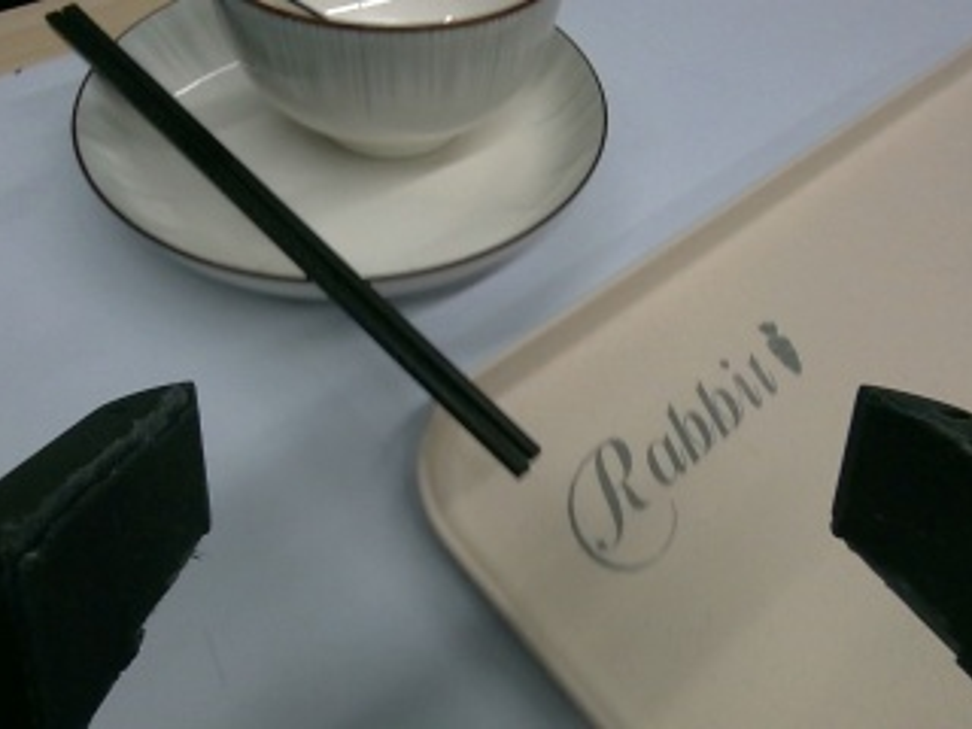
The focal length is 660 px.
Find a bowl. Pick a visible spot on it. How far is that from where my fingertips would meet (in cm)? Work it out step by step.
Where the fingertips would meet: at (518, 408), depth ≈ 11.4 cm
Bowl: at (387, 71), depth ≈ 18.4 cm
Forward = object depth − fingertip depth = 18.4 − 11.4 = 7.0 cm
Right of the fingertips ≈ -3.0 cm
Down from the fingertips ≈ -9.0 cm
Total distance = √(forward² + right² + down²) = √(7.0² + (-3.0)² + (-9.0)²) = 11.8 cm
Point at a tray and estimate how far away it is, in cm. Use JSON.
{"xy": [897, 271], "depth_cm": 23.5}
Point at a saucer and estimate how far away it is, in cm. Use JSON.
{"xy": [426, 217], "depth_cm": 23.0}
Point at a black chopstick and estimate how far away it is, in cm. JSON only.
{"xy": [280, 223], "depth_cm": 19.0}
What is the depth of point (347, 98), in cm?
19.3
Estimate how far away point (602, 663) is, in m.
0.159
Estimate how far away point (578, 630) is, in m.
0.162
